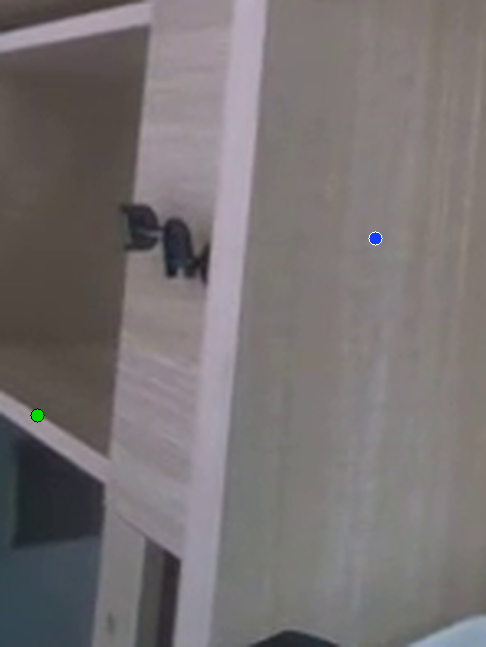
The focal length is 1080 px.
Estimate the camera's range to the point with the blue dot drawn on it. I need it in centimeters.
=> 49.7 centimeters
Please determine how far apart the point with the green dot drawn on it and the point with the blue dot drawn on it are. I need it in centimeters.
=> 32.9 centimeters
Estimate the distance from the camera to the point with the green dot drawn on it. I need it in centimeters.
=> 74.3 centimeters
